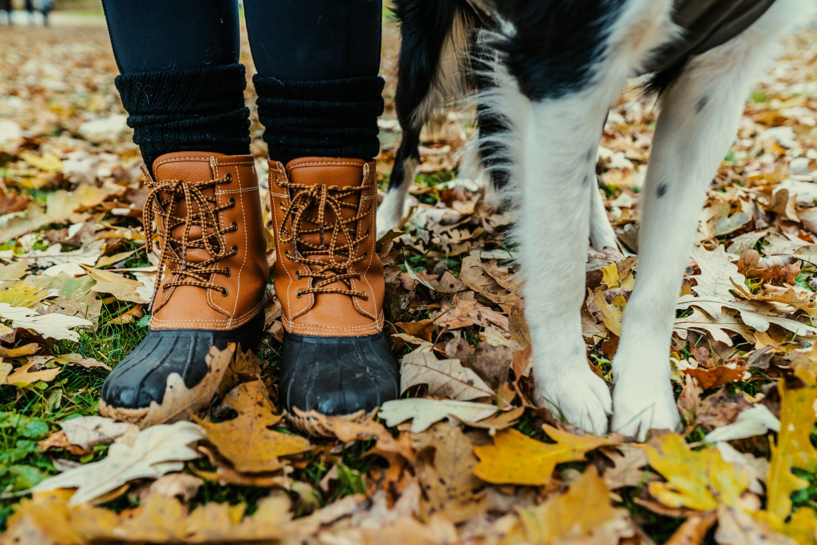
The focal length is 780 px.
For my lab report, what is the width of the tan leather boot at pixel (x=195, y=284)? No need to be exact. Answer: 4in.
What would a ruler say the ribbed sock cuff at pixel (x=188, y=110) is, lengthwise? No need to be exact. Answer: 5in.
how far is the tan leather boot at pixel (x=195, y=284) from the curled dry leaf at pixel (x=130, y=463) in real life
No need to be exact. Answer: 8in.
